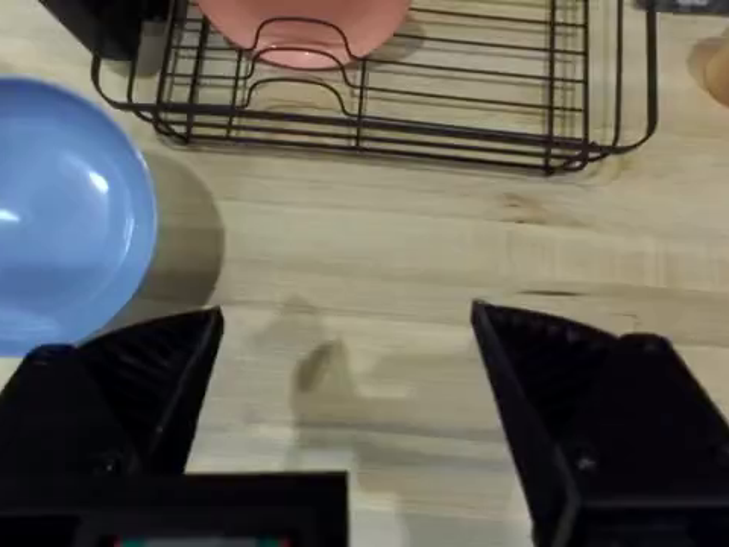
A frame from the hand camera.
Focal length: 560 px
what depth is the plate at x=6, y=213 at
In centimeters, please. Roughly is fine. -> It's 35 cm away.
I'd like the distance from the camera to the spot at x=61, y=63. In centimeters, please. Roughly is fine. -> It's roughly 49 cm from the lens.
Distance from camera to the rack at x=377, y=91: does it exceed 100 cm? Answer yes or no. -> No
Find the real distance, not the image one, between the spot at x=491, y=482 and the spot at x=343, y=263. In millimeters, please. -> My estimate is 207 mm.
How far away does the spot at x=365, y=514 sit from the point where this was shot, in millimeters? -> Roughly 426 mm from the viewpoint.
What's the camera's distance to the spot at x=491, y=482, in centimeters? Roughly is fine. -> The camera is 44 cm from the spot at x=491, y=482.
